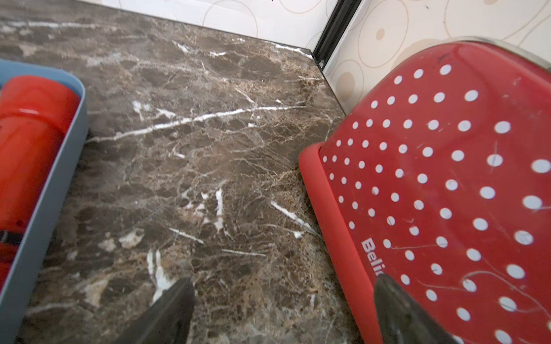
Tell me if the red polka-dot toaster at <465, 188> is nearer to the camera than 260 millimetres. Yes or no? yes
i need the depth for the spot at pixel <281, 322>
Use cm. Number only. 18.6
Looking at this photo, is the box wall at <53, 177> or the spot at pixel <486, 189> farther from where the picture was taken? box wall at <53, 177>
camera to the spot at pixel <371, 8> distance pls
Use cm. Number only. 39.5
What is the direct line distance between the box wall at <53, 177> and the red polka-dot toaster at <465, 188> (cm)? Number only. 25.5
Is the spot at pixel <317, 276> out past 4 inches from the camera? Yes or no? yes
